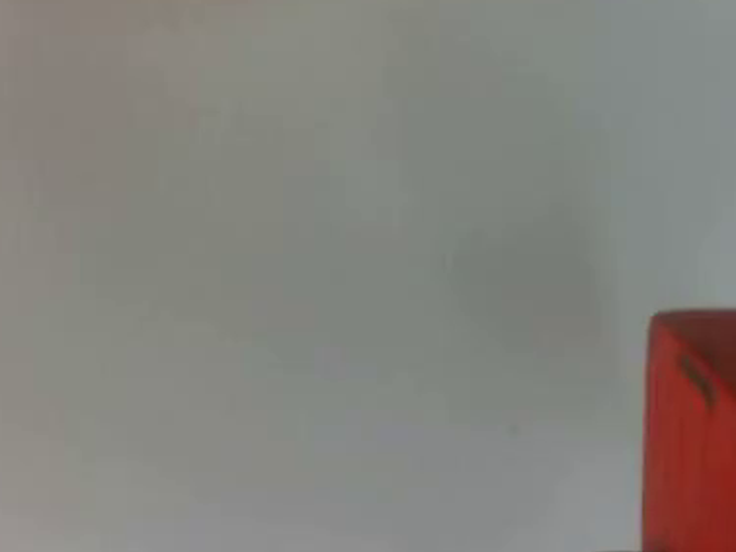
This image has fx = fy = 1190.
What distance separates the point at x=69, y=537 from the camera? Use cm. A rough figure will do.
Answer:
~21 centimetres
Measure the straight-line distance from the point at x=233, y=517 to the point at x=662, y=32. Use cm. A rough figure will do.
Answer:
~11 centimetres
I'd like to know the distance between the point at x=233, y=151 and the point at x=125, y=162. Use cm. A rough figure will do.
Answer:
~2 centimetres
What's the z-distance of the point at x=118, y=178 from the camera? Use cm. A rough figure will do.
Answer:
~20 centimetres
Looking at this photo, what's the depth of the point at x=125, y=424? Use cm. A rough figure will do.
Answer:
~21 centimetres
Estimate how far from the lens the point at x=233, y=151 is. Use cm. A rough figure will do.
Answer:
~21 centimetres
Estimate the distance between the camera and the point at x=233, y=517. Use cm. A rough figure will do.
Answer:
~21 centimetres
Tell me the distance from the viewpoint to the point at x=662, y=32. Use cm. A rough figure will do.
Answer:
~21 centimetres
